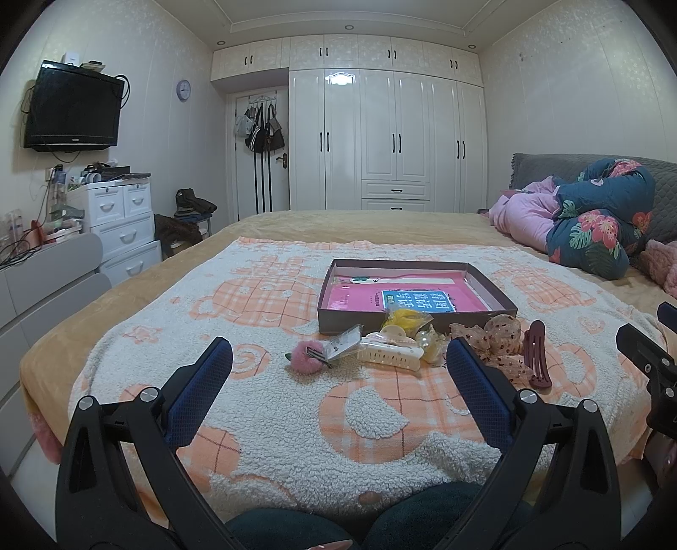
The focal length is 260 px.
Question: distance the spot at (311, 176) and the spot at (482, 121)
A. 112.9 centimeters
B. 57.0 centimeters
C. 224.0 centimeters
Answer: C

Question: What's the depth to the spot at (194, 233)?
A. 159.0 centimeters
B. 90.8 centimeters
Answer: A

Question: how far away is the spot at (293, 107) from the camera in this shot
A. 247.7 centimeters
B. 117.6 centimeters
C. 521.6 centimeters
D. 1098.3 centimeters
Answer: A

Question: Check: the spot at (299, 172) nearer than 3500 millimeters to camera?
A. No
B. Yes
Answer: B

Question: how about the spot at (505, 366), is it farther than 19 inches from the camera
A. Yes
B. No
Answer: B

